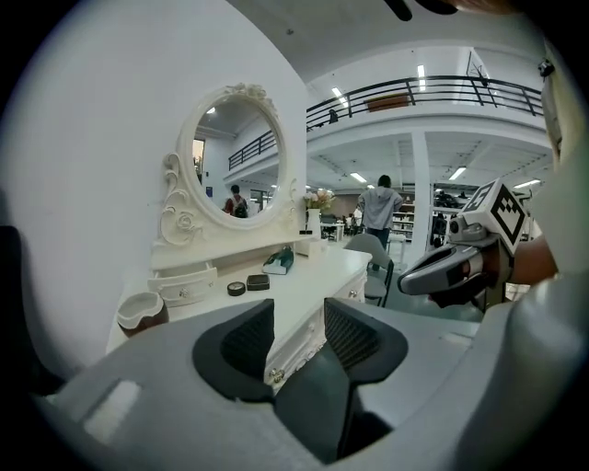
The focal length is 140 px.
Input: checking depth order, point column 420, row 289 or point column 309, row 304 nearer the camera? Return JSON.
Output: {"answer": "point column 420, row 289"}
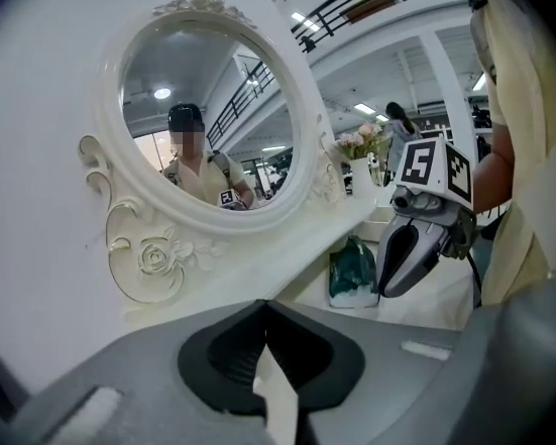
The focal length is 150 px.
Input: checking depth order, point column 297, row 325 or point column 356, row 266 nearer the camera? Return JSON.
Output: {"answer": "point column 297, row 325"}
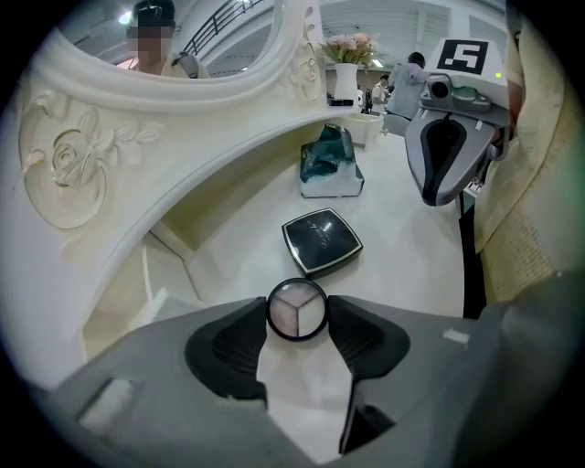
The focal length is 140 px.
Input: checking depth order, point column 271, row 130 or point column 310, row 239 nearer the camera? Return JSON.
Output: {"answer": "point column 310, row 239"}
